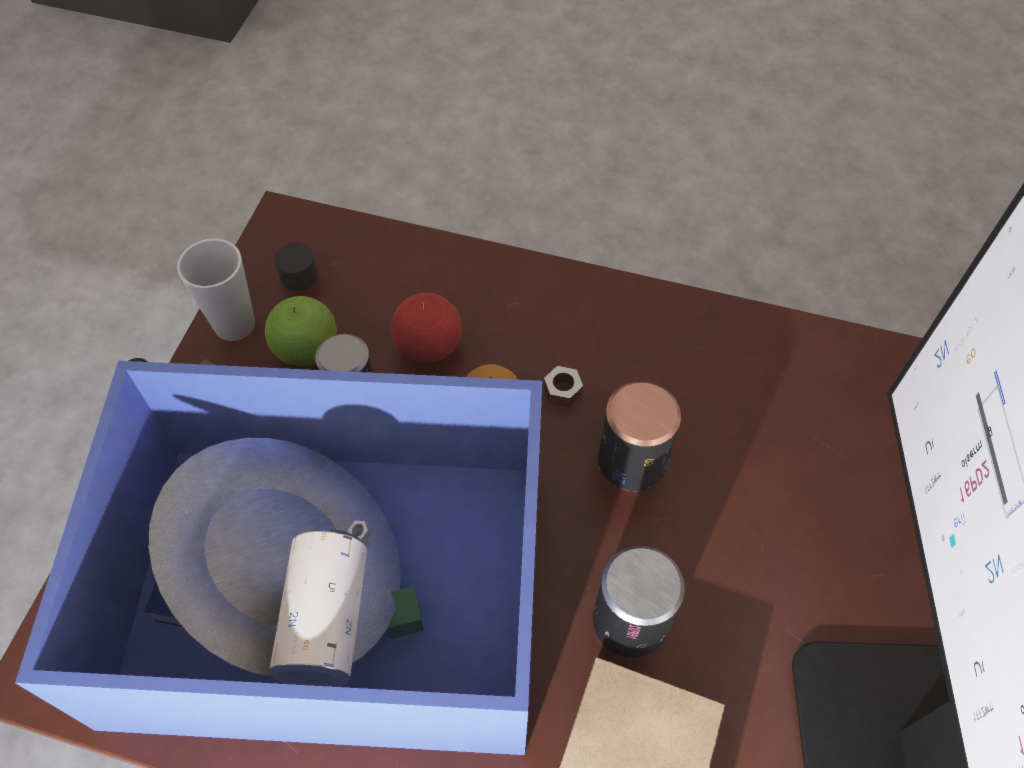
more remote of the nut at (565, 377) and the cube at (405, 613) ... The nut
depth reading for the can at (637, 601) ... 84.7 centimetres
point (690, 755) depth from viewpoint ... 83.7 centimetres
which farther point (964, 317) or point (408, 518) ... Point (408, 518)
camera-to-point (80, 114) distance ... 223.0 centimetres
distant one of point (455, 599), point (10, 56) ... Point (10, 56)
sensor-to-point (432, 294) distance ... 107.9 centimetres
